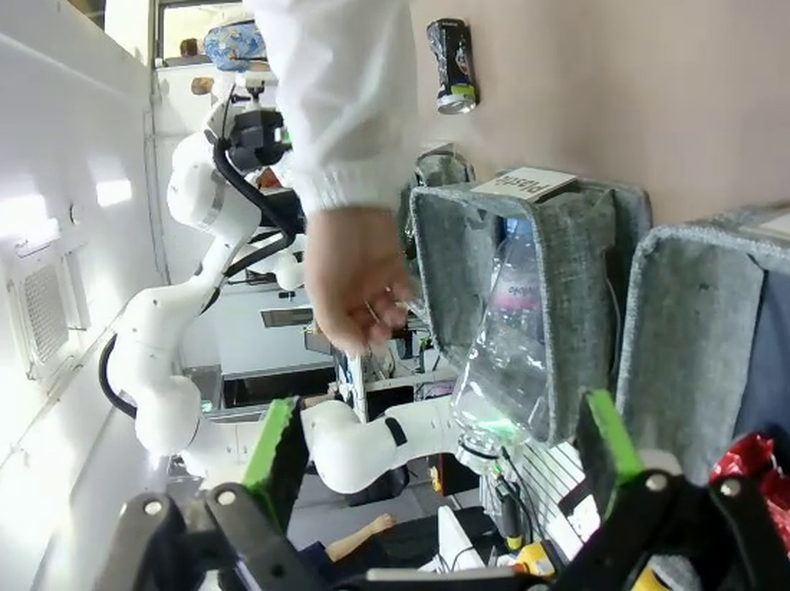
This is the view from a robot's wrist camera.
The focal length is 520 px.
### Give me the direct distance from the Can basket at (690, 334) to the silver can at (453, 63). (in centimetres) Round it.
Roughly 49 centimetres.

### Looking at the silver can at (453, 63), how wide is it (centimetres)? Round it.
Around 5 centimetres, I'd say.

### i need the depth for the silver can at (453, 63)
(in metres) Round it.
I'd say 0.67 metres.

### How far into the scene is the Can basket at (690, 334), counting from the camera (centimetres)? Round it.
32 centimetres from the camera.

